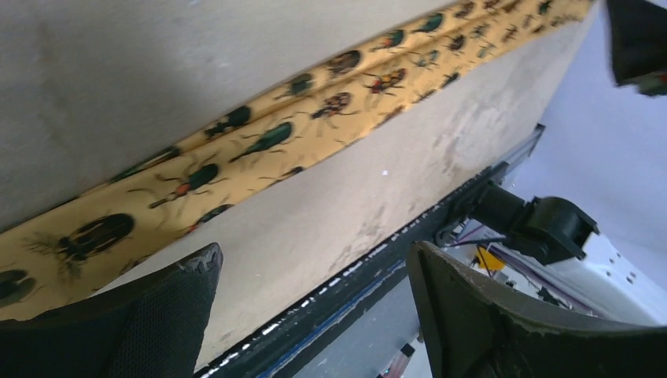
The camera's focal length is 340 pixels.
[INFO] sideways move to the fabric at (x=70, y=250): Left by 7.9 centimetres
